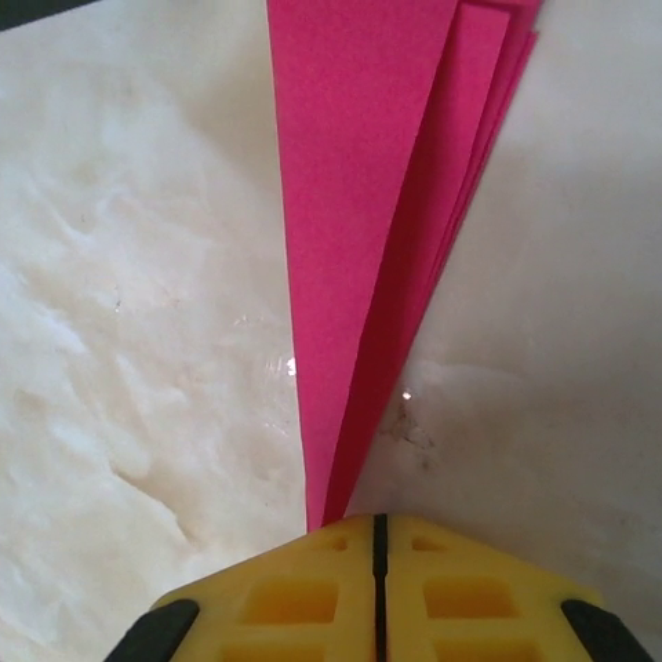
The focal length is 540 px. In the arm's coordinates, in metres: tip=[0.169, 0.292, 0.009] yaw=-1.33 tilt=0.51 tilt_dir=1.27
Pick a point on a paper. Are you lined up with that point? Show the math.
Paper: pixel (352, 207)
Where the gripper would land: (386, 537)
Gap right in the image ≈ -0.005 m
Gap up in the image ≈ 0.057 m
Image right, in the arm's axes = (cos(yaw), sin(yaw)) = (cos(-1.33), sin(-1.33)) = (0.238, -0.971)
Image up, in the arm's axes = (-sin(yaw), cos(yaw)) = (0.971, 0.238)
Move = gap right × image right + gap up × image up = -0.005 × (0.238, -0.971) + 0.057 × (0.971, 0.238) = (0.054, 0.018) m
Target = tip + move = (0.169, 0.292) + (0.054, 0.018) = (0.223, 0.310) m
Distance to move = √(0.054² + 0.018²) = 0.057 m
Lined up (within 0.02 m)? 0.057 ≥ 0.02, so no
